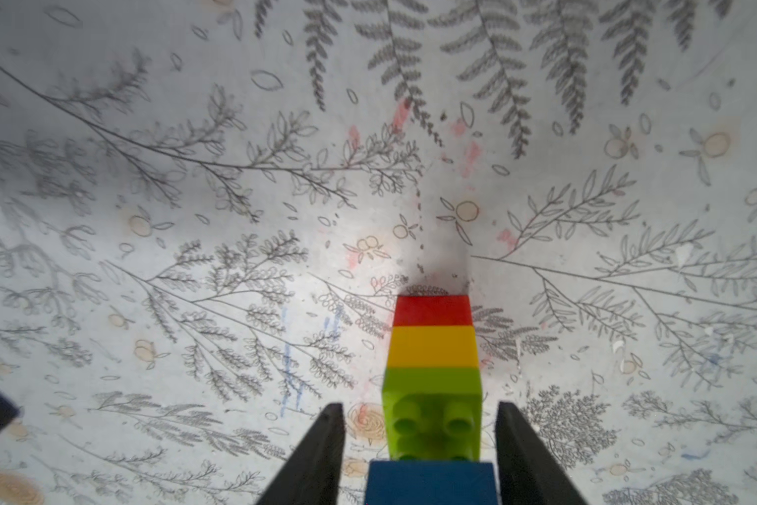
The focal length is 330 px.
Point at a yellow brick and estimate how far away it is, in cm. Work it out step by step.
Location: (422, 346)
Edges: (389, 347), (476, 347)
Size in pixels = 476 - 389 = 87 px
Actual size ≈ 3.1 cm
Distance from the camera = focal length · actual size / size in pixels = 330 · 3.1 / 87 = 11.8 cm
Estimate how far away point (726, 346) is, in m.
0.150
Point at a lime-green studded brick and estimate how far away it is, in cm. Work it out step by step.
Location: (432, 399)
Edges: (385, 413), (481, 414)
Size in pixels = √((481 - 385)² + (414 - 413)²) = 96 px
Actual size ≈ 3.0 cm
Distance from the camera = focal length · actual size / size in pixels = 330 · 3.0 / 96 = 10.3 cm
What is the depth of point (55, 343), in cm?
16.7
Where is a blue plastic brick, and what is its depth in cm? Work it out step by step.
Location: (419, 494)
Edges: (365, 494), (496, 494)
Size in pixels = 496 - 365 = 131 px
Actual size ≈ 3.1 cm
Distance from the camera = focal length · actual size / size in pixels = 330 · 3.1 / 131 = 7.8 cm
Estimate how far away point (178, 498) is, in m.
0.216
